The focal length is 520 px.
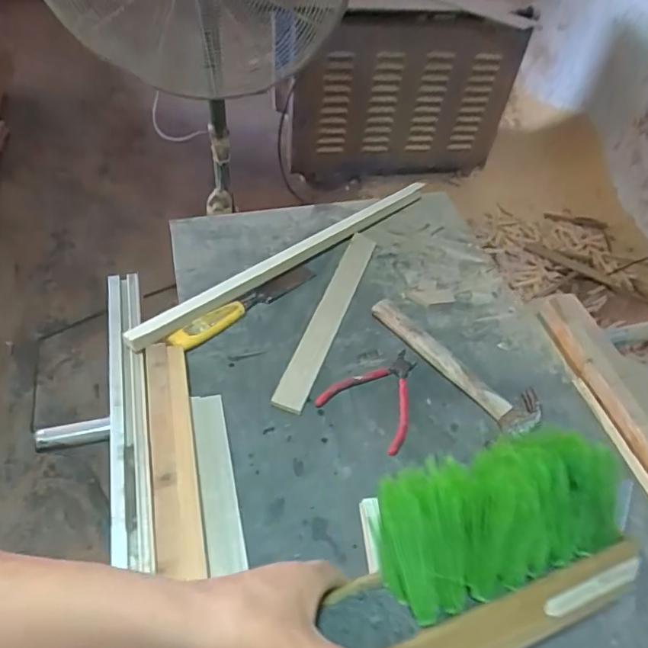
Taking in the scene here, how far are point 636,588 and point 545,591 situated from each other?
0.670 feet

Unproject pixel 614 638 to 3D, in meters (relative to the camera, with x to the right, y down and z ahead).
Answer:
(0.282, 0.304, 0.506)

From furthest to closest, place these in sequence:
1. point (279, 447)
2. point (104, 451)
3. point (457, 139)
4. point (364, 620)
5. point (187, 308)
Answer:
1. point (457, 139)
2. point (104, 451)
3. point (187, 308)
4. point (279, 447)
5. point (364, 620)

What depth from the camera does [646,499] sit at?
23.67 inches

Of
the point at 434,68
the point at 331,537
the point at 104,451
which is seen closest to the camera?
the point at 331,537

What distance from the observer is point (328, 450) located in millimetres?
616

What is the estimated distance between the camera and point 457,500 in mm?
407

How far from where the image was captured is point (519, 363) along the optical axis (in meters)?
0.716

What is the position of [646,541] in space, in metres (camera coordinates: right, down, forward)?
(0.347, 0.234, 0.562)

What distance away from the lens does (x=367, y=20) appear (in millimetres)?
2027

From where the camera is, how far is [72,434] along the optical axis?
658 mm

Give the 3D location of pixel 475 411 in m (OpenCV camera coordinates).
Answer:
(0.189, 0.109, 0.652)

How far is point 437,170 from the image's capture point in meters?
2.469

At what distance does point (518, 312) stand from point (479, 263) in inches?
4.56

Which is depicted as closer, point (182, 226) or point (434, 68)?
point (182, 226)

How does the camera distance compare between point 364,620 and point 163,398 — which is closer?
point 364,620

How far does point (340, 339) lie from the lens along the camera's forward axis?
0.717 metres

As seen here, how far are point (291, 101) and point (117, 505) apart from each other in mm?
1893

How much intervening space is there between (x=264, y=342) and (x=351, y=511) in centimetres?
25.2

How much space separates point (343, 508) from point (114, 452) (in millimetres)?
261

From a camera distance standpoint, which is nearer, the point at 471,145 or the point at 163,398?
the point at 163,398

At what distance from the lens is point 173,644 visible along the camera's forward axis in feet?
1.050

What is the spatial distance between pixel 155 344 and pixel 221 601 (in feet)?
1.265
